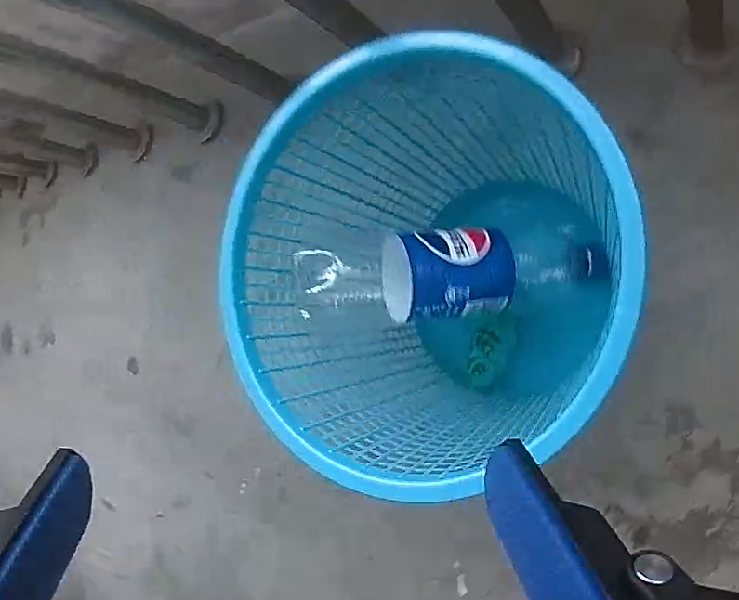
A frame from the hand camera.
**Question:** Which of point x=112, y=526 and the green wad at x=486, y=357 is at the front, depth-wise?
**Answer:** the green wad at x=486, y=357

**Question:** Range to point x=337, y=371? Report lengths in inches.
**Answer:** 14.8 inches

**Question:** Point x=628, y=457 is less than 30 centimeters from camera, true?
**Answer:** no

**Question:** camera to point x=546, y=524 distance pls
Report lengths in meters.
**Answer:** 0.086 meters

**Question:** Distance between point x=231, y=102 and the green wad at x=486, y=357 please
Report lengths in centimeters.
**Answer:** 45.3 centimeters

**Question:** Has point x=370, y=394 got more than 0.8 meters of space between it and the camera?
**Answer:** no

